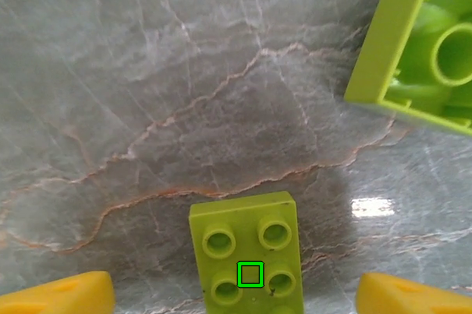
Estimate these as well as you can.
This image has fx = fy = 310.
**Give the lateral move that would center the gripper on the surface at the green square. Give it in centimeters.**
0.5 centimeters right

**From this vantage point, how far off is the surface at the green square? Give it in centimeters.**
9.3 centimeters

